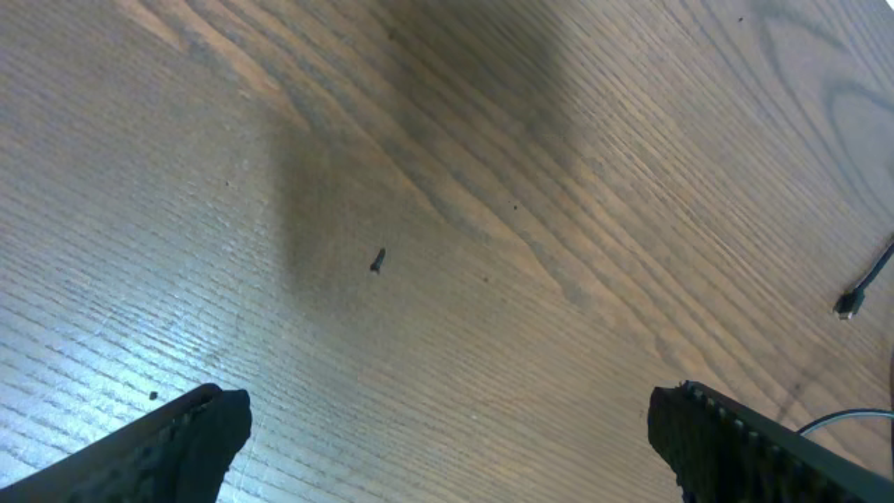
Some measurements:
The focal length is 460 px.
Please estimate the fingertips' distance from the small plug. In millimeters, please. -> approx. 405 millimeters
